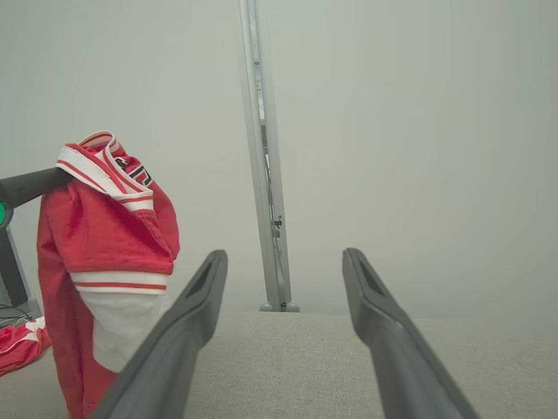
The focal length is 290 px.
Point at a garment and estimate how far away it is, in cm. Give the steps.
Pixel: (107, 233)
Opposite edges: (38, 278), (172, 270)
Apparent size = sqrt((172 - 38)^2 + (278 - 270)^2) = 134 px
Actual size ≈ 11.7 cm
Distance = focal length * actual size / apparent size = 290 * 11.7 / 134 = 25.3 cm
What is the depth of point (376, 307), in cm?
7.7
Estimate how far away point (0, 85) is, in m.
0.879
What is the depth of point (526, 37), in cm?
54.7
